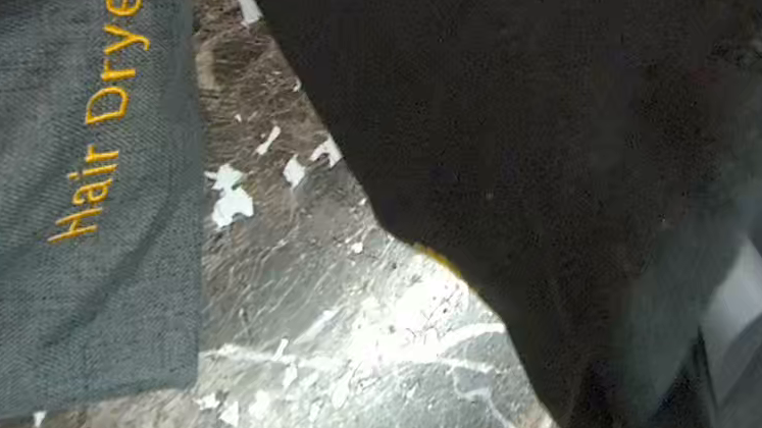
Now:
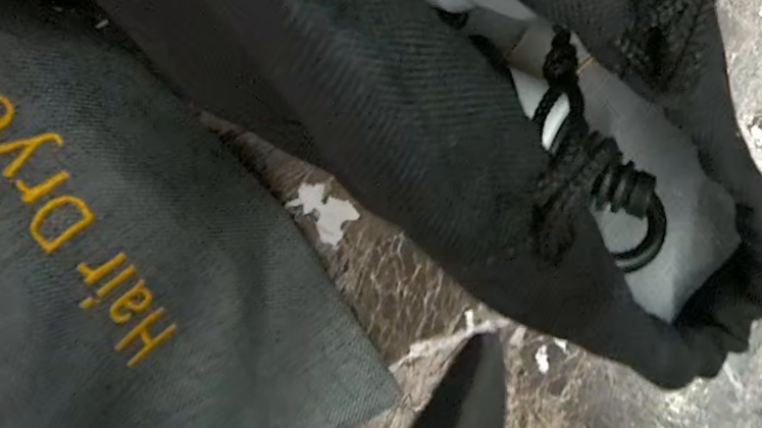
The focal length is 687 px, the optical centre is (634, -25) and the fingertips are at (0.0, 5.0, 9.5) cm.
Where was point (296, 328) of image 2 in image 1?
[154, 279]
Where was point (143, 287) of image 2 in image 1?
[106, 185]
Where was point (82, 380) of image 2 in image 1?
[23, 235]
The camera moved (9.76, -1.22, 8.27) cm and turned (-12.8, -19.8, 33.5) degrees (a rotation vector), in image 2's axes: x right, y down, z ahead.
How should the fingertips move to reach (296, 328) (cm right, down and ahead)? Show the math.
Same point in image 1: (154, 279)
Lens distortion: small
Corrected for the turn = (154, 279) rotated by (12.8, 19.8, -33.5) degrees = (614, 202)
Disparity in x = 614 - 296 = 318 px
Pixels from centre = 614 - 634 = -20 px
Depth = (focal length * move right - pixels from centre * move ahead) / disparity = (687 * 9.76 - (-20) * 8.27) / 318 = (6705.12 - (-165.4)) / 318 = 6870.52 / 318 = 21.6 cm
Right of the camera: about -10.6 cm
Down from the camera: about 10.4 cm
From the fingertips = (right, down, depth) - fingertips = (-10.6, 10.4, 21.6) - (0.0, 5.0, 9.5) = (-10.6, 5.4, 12.1) cm
Between the fingers? no
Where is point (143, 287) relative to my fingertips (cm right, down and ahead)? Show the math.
Same point in image 1: (106, 185)
Lens distortion: small
Corrected for the turn = (106, 185) rotated by (12.8, 19.8, -33.5) degrees = (541, 157)
Disparity in x = 541 - 143 = 398 px
Pixels from centre = 541 - 634 = -93 px
Depth = (focal length * move right - pixels from centre * move ahead) / disparity = (687 * 9.76 - (-93) * 8.27) / 398 = (6705.12 - (-769.11)) / 398 = 7474.23 / 398 = 18.8 cm
Right of the camera: about -13.4 cm
Down from the camera: about 8.0 cm
From the fingertips = (right, down, depth) - fingertips = (-13.4, 8.0, 18.8) - (0.0, 5.0, 9.5) = (-13.4, 3.0, 9.3) cm
Between the fingers? no
